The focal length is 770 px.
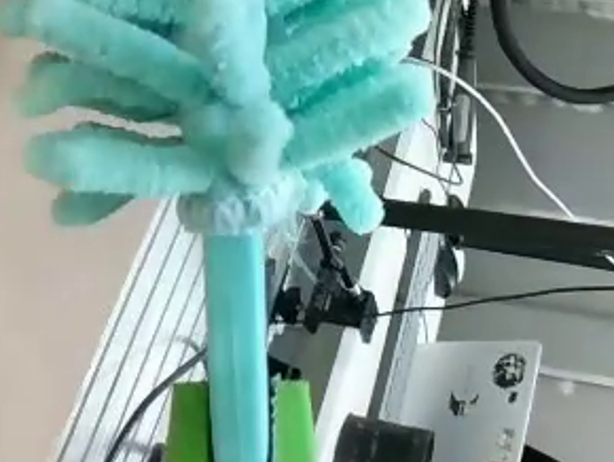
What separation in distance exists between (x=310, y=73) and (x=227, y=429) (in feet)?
0.19

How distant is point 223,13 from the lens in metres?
0.10

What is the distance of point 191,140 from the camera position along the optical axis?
0.11 m

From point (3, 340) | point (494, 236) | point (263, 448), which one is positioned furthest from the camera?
point (494, 236)

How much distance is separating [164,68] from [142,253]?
211 millimetres

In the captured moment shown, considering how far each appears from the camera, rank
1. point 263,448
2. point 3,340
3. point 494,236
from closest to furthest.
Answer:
point 263,448, point 3,340, point 494,236

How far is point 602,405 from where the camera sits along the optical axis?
2628 millimetres

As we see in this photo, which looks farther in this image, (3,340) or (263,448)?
(3,340)

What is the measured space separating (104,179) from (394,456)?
765 millimetres

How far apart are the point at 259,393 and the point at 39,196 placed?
0.475 ft

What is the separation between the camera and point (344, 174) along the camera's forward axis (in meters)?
0.12

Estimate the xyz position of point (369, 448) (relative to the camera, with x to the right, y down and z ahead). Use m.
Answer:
(0.072, 0.241, 0.833)

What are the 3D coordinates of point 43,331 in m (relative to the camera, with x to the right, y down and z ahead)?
(-0.089, 0.034, 0.248)

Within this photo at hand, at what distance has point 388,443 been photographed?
2.702 ft

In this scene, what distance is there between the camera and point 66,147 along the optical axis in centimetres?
10.2

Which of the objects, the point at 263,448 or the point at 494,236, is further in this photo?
the point at 494,236

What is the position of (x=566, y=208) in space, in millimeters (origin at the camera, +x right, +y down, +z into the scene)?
(1024, -89, 2925)

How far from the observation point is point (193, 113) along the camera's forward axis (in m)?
0.10

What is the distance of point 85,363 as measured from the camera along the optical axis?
0.28 m

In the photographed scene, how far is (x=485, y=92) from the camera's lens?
3.22 m

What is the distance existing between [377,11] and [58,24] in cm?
4.7

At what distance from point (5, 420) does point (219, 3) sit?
0.19m
